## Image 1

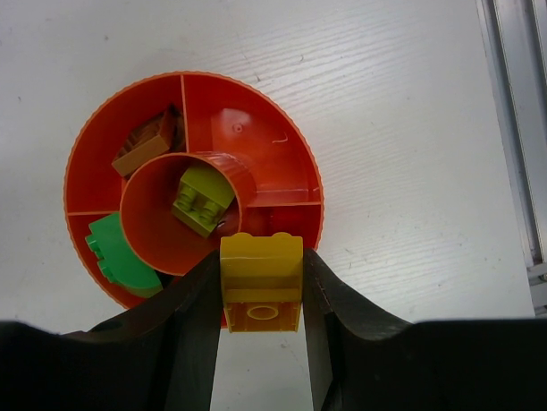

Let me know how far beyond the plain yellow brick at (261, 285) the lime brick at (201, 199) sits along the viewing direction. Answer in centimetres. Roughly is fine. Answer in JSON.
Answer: {"answer_cm": 7}
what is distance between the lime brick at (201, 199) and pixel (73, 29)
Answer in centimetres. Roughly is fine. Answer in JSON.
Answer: {"answer_cm": 19}
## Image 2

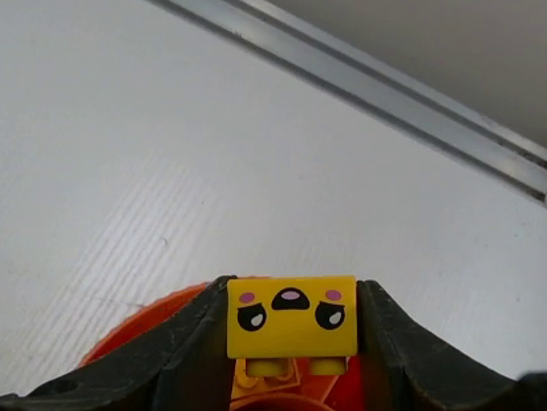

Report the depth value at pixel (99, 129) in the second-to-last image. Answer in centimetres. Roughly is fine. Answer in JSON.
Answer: {"answer_cm": 20}
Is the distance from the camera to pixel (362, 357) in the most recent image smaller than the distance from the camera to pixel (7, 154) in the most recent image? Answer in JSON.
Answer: {"answer": true}
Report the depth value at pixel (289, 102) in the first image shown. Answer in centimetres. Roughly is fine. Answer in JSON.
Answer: {"answer_cm": 28}
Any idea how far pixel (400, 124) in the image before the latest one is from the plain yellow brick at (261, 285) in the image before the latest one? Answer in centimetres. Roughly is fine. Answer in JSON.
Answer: {"answer_cm": 20}
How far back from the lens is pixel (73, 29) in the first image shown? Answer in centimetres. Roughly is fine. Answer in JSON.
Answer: {"answer_cm": 28}
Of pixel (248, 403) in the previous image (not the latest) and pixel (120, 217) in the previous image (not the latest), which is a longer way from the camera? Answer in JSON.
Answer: {"answer": "pixel (248, 403) in the previous image (not the latest)"}
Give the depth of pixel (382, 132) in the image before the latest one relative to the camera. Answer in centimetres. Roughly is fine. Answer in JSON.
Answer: {"answer_cm": 28}
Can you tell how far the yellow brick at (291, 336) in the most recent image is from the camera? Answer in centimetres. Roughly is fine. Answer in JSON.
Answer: {"answer_cm": 12}
